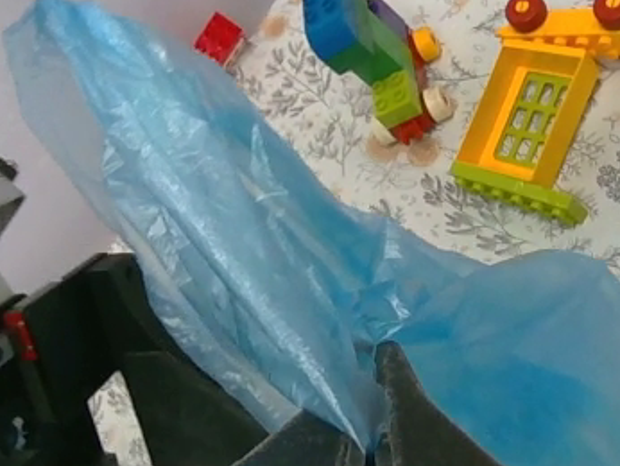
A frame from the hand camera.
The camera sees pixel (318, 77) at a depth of 67.2 centimeters.
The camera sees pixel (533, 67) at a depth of 50.9 centimeters.
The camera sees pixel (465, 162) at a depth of 49.5 centimeters.
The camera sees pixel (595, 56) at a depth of 47.8 centimeters.
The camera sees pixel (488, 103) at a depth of 50.9 centimeters.
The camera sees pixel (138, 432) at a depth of 63.1 centimeters.
